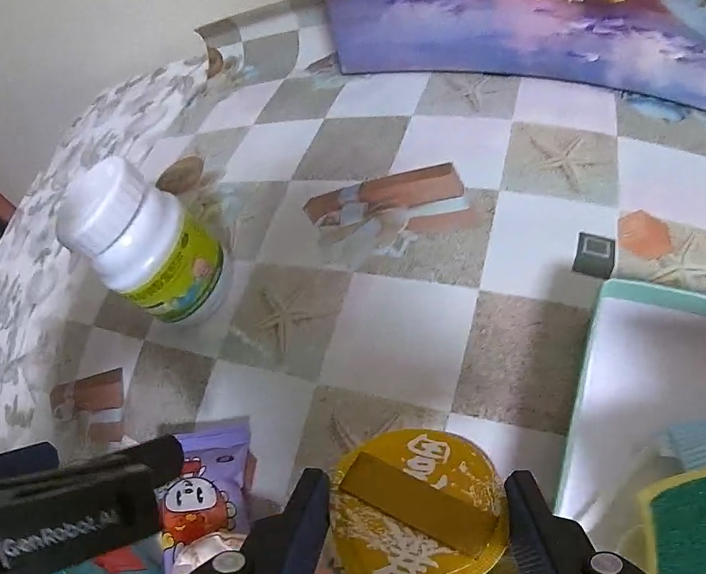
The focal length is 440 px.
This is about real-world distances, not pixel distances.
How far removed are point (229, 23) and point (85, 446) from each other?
1.270 ft

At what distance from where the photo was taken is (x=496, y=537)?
0.313 ft

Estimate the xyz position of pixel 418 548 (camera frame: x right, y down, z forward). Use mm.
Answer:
(15, 66, 97)

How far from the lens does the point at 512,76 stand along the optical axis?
273 mm

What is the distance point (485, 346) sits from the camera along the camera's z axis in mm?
189

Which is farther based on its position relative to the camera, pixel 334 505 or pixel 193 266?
pixel 193 266

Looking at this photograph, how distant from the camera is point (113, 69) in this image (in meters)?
0.53

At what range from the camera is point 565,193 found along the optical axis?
214mm

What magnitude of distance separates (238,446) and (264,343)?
0.06 metres

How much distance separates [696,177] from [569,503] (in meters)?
0.20

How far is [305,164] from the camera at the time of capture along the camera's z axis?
0.936 feet

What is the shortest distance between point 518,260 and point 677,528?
0.14 meters

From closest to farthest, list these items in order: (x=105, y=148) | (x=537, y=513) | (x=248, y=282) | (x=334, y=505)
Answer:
(x=537, y=513) < (x=334, y=505) < (x=248, y=282) < (x=105, y=148)

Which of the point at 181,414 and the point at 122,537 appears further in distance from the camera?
the point at 181,414

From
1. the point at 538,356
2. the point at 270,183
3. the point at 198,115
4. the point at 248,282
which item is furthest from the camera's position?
the point at 198,115

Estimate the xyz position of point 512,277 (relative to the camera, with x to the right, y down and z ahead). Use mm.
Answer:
(76, -6, 201)

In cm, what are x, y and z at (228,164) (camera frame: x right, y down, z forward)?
(-9.6, -9.6, 31.7)

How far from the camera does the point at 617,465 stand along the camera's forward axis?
0.14 m

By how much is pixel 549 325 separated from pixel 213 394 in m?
0.17

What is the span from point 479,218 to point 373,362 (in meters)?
0.09

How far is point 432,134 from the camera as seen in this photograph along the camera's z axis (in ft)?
0.86

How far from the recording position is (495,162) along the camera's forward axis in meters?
0.24
